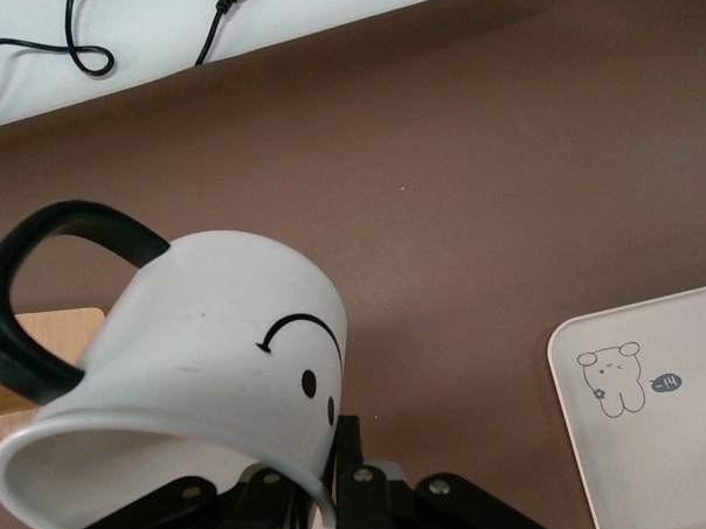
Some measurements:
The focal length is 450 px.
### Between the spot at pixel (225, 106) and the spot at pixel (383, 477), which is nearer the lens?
The spot at pixel (383, 477).

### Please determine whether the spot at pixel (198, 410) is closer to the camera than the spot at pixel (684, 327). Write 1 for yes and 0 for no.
1

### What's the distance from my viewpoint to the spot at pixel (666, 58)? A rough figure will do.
Approx. 46 cm.

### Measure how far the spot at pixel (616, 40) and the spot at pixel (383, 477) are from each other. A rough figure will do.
Approx. 52 cm.

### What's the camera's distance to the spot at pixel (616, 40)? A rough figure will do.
Approx. 46 cm.

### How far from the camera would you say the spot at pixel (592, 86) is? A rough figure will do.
Approx. 46 cm.

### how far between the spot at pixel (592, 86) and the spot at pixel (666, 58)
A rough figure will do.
Approx. 8 cm.

